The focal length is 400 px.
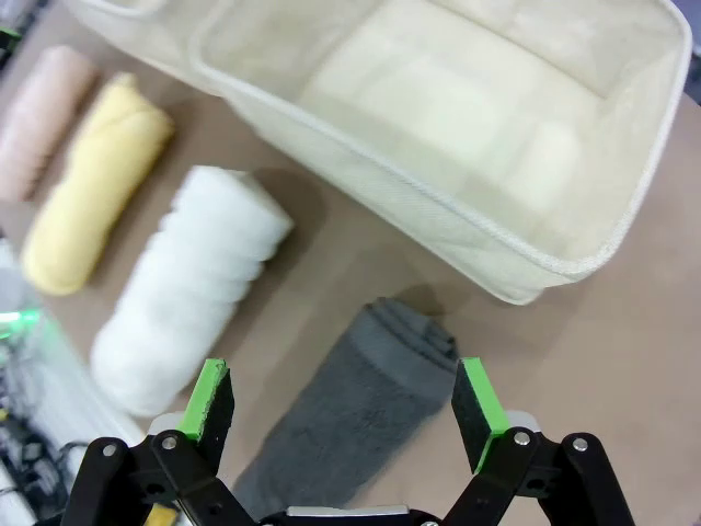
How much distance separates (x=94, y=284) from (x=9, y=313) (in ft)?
1.363

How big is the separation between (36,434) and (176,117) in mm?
676

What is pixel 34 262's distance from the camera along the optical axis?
0.304m

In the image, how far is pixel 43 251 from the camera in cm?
30.3

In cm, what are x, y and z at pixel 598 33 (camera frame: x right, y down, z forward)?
(19.2, -18.5, 22.7)

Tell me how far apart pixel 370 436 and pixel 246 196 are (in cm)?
17.8

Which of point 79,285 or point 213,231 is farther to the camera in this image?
point 79,285

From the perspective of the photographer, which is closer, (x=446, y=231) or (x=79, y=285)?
(x=446, y=231)

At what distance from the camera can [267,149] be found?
33.8 centimetres

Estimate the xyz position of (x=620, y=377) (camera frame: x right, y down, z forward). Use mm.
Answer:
(213, 85, 257)

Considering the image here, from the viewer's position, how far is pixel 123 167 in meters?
0.315

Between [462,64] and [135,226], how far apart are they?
350mm

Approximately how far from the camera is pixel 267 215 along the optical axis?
0.910 ft

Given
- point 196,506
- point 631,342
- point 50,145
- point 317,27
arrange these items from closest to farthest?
point 196,506 < point 631,342 < point 317,27 < point 50,145

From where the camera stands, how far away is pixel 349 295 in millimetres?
310

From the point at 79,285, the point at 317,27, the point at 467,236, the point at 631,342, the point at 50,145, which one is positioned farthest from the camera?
the point at 50,145

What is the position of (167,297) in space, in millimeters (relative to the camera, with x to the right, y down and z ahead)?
(-132, 19, 262)

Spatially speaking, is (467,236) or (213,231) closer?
(467,236)

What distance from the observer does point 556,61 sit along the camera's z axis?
277 mm

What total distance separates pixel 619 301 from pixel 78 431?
778 mm

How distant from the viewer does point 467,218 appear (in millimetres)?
174

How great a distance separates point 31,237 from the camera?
308 mm

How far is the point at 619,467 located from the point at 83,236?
521 millimetres
